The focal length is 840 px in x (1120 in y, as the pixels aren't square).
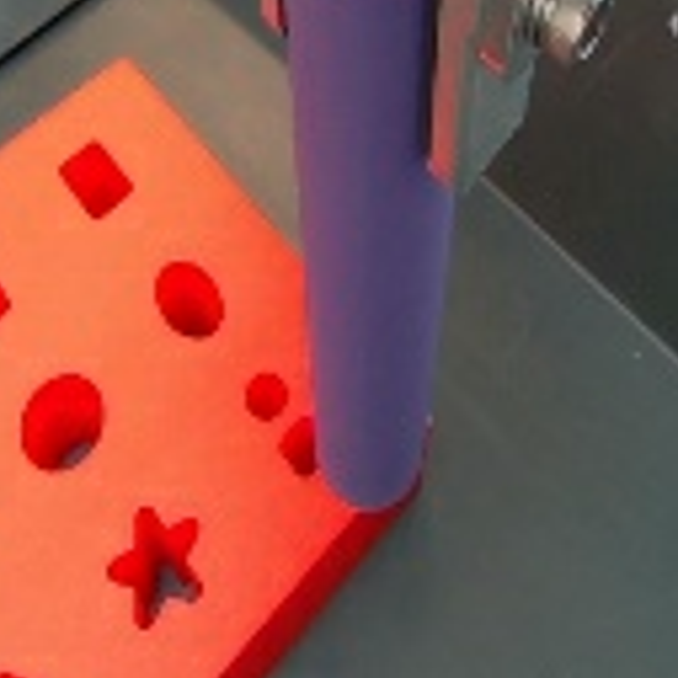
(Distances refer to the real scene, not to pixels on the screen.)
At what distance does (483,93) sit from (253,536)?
23.4cm

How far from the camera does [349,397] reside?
0.200 meters

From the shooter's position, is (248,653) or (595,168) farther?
(595,168)

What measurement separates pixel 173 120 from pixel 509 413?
202 mm

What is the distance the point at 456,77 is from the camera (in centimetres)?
12.0

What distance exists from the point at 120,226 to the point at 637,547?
0.868 ft

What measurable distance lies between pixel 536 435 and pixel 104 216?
0.730 ft

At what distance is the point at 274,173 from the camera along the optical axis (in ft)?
1.533

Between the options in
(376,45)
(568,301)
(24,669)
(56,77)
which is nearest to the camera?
(376,45)

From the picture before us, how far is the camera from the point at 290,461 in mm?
367

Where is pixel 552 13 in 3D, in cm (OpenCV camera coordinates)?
(2.8, -3.3, 10.8)

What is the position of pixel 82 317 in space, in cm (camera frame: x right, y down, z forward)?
(-11.4, -0.8, 37.3)

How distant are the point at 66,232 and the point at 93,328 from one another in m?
0.044

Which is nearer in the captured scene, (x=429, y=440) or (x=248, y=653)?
(x=248, y=653)

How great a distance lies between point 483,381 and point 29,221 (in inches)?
8.98

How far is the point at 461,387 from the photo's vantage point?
0.418 metres

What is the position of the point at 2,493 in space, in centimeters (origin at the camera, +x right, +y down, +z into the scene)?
(-13.5, 4.6, 34.0)

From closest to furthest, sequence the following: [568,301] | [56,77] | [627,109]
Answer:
[627,109]
[568,301]
[56,77]

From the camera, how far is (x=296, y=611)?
345 mm

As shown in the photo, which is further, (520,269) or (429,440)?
(520,269)

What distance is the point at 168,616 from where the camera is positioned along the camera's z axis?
0.322 metres

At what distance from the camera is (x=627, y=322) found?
43.3cm

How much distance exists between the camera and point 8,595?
324 mm
